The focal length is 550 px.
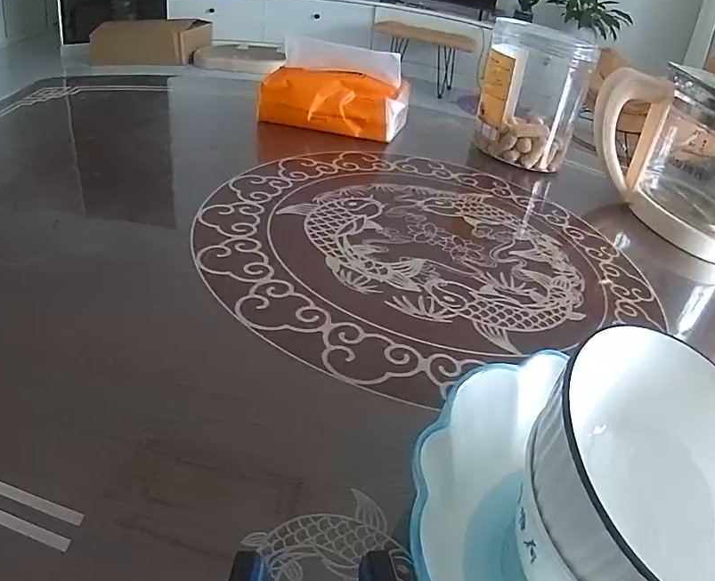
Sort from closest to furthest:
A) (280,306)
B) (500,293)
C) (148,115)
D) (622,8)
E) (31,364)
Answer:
(31,364) < (280,306) < (500,293) < (148,115) < (622,8)

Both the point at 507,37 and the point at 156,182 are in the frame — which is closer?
the point at 156,182

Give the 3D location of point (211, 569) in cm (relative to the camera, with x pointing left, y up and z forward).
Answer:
(5.7, -10.7, 18.7)

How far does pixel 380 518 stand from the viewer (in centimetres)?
21.8

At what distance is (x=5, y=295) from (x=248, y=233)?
0.172 metres

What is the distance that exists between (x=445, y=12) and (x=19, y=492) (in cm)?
294.1

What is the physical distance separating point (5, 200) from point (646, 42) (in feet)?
9.890

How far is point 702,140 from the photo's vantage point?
0.458 metres

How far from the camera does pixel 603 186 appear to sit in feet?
1.929

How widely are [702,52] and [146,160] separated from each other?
280.5cm

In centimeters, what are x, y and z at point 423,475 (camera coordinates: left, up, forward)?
(-2.3, -6.2, 17.7)

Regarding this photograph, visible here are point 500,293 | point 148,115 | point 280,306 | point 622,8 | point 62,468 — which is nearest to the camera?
point 62,468

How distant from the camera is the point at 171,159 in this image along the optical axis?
48.0 cm

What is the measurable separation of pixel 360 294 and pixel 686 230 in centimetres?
37.4

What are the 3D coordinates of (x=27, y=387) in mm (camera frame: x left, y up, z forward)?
(173, -43, 248)

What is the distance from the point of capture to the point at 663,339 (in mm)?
194

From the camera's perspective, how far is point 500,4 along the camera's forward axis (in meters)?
2.564

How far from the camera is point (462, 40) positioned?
2.498 meters

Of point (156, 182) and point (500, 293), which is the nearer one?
point (500, 293)

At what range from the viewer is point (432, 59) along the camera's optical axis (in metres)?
2.685

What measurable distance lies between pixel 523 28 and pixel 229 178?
0.341 meters

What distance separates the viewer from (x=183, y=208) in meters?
0.407

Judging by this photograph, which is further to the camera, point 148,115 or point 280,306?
point 148,115
